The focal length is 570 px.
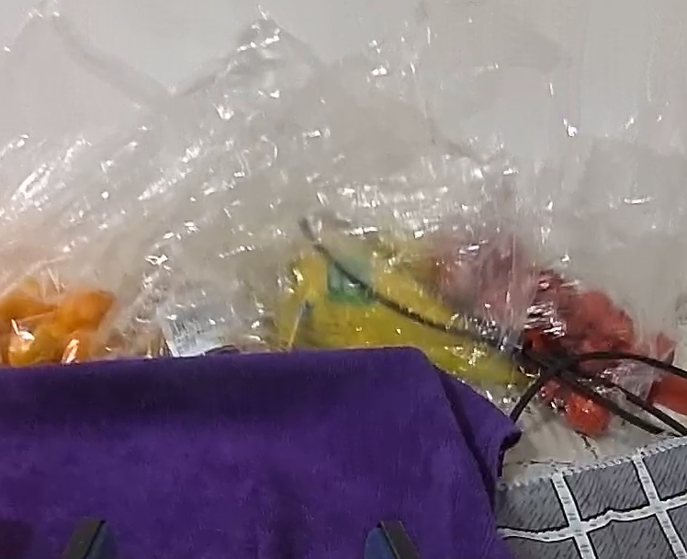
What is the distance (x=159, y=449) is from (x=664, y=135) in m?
0.377

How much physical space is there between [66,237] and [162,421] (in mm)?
151

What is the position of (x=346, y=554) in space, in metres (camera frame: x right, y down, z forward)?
(0.004, 0.098, 0.188)

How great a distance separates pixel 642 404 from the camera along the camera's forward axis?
251 mm

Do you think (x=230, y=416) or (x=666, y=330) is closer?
(x=230, y=416)

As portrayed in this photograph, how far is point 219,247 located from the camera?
1.018ft

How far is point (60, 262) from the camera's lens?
0.326 metres

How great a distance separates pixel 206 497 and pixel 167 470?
0.026 meters

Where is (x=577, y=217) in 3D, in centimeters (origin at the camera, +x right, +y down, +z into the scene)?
(13.3, -3.9, 30.2)

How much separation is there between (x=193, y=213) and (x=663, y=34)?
1.227 ft

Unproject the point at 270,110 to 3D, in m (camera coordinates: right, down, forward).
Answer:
(-0.039, -0.098, 0.315)

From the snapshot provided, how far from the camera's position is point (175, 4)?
1.111 feet

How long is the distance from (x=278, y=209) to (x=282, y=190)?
11 millimetres

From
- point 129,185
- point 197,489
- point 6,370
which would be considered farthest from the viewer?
point 129,185

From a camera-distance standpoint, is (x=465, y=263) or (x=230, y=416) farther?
(x=465, y=263)

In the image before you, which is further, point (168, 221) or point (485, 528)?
point (168, 221)

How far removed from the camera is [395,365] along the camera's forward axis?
24.8cm

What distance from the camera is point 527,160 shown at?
0.810 ft

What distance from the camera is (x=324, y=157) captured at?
0.294m

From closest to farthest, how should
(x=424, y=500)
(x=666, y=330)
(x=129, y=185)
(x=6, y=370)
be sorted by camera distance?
(x=424, y=500)
(x=6, y=370)
(x=666, y=330)
(x=129, y=185)

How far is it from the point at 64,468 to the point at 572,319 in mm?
265

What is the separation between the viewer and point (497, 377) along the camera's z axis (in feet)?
0.898

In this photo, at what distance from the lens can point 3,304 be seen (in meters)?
0.311
